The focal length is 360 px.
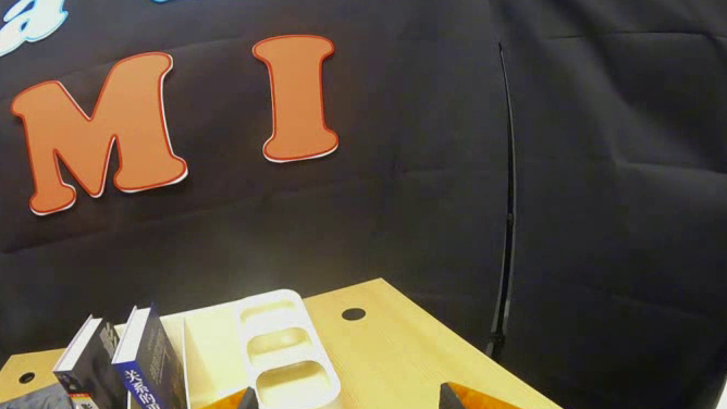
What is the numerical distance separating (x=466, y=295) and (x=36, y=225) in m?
1.184

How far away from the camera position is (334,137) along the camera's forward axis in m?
0.763

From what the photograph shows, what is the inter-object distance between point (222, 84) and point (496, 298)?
102.0 cm

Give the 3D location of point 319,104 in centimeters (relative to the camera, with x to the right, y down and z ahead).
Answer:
(-9.1, -24.8, 72.9)

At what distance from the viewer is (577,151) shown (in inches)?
28.37

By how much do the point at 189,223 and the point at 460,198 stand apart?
0.679 m

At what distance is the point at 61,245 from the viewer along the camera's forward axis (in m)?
0.557

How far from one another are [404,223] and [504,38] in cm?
64.8

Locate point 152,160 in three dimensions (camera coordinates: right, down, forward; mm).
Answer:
(-422, -116, 613)

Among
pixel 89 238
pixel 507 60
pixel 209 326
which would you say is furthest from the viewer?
pixel 507 60

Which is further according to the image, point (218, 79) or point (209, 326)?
point (218, 79)

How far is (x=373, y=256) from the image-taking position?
0.879m

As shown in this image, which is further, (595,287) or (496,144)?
(496,144)

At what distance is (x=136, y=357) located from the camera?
0.275 metres

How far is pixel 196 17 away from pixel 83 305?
31.16 inches

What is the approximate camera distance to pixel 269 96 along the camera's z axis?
0.684 m

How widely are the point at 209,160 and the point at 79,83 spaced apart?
365 millimetres

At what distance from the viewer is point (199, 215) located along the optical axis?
27.12 inches

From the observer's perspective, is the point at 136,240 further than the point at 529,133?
No

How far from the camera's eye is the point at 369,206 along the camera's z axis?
839mm

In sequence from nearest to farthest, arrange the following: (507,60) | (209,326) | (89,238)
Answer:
(209,326)
(89,238)
(507,60)

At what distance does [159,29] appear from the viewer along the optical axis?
0.550 m

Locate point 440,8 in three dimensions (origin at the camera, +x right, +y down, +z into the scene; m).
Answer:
(0.210, -0.591, 0.767)
